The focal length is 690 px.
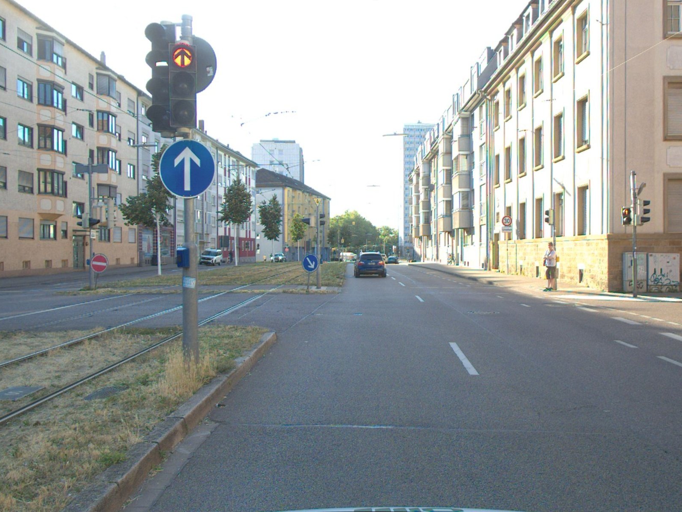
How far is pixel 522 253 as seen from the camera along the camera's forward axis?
37088 millimetres

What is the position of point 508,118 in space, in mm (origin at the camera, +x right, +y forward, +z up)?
(9852, 40055, 7679)

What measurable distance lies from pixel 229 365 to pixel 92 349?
352cm

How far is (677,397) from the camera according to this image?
7.26 meters

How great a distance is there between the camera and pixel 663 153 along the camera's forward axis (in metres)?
24.7

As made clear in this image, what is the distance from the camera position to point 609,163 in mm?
24870

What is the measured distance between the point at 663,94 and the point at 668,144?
172cm

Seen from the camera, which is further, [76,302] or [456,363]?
[76,302]

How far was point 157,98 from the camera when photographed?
725 centimetres

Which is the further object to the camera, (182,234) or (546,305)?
(182,234)

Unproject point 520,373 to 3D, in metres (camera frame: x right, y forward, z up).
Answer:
(2.26, 8.59, -1.41)

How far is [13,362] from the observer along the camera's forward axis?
896 centimetres

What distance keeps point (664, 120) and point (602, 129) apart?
2165mm

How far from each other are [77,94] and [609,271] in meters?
41.5

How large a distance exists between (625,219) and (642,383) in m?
16.1

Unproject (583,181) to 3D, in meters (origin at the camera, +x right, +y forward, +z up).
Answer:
(9.86, 27.55, 2.88)

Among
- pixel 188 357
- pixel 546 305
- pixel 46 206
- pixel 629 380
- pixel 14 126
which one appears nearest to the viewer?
pixel 629 380

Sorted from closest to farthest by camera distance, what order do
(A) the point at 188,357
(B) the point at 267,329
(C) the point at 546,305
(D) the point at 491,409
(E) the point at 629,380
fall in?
(D) the point at 491,409, (E) the point at 629,380, (A) the point at 188,357, (B) the point at 267,329, (C) the point at 546,305

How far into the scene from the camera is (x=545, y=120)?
32558mm

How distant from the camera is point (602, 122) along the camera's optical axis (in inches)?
997

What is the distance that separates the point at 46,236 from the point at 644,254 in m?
38.4

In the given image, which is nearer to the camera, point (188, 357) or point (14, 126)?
point (188, 357)

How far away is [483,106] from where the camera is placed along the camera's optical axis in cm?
4842
